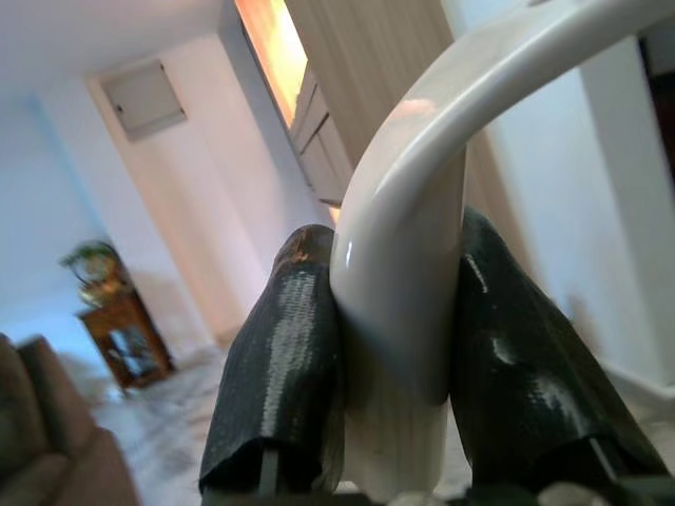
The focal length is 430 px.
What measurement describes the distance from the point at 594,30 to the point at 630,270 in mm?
1077

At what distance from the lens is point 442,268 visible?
2.44 inches

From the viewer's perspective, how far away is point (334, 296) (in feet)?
0.224

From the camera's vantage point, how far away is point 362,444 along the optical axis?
7.9 centimetres

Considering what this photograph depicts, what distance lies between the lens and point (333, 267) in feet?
0.220

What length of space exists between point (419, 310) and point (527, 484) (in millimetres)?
45

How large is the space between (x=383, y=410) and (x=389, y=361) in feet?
0.036

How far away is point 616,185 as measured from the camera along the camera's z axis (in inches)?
36.02

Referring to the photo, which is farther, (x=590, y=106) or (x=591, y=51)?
(x=590, y=106)

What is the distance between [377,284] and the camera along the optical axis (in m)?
0.063

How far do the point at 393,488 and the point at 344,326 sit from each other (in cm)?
4.3

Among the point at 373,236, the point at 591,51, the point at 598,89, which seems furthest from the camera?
the point at 598,89

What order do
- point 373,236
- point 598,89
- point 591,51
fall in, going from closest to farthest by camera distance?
point 373,236 → point 591,51 → point 598,89

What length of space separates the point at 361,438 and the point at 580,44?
8.6 cm

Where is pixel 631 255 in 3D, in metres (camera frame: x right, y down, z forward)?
(0.653, 0.018, 0.944)

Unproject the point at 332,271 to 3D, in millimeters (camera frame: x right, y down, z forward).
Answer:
(-1, 4, 68)

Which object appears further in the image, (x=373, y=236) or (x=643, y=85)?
(x=643, y=85)

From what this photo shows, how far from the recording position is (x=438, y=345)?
0.224 feet

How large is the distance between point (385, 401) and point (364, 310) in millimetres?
19

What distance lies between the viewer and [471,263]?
0.064 metres

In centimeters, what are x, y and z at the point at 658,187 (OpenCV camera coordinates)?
(70.1, -13.2, 92.8)

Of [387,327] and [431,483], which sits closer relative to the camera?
[387,327]

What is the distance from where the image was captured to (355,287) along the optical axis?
64mm
